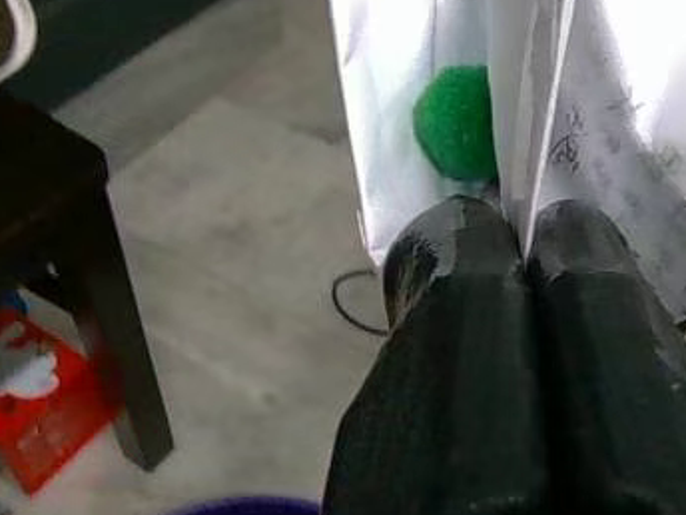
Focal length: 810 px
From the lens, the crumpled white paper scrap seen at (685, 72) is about 3.9 inches away.
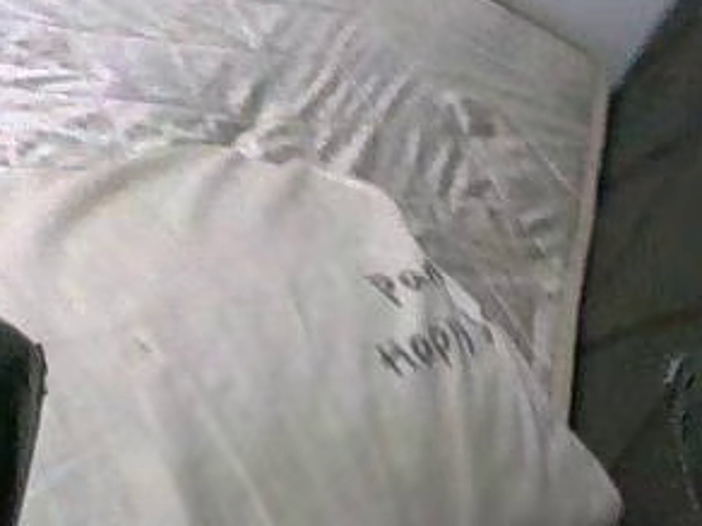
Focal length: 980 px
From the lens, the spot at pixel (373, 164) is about 35.5 inches away.
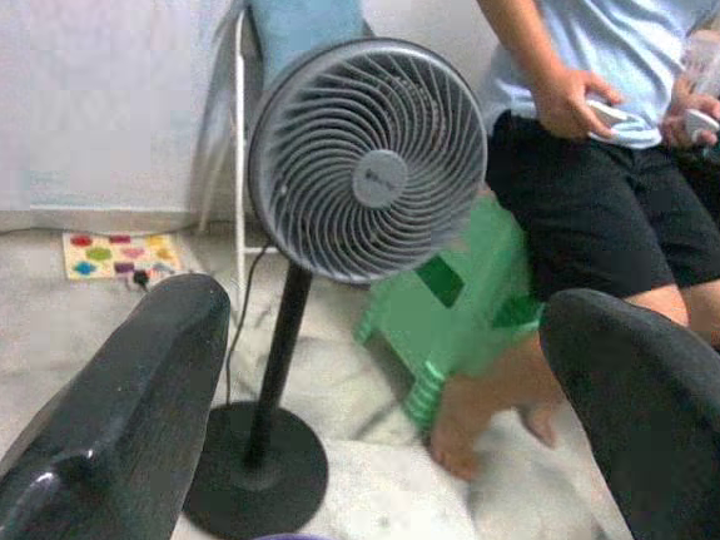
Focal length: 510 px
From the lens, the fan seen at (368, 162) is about 20.7 inches away.
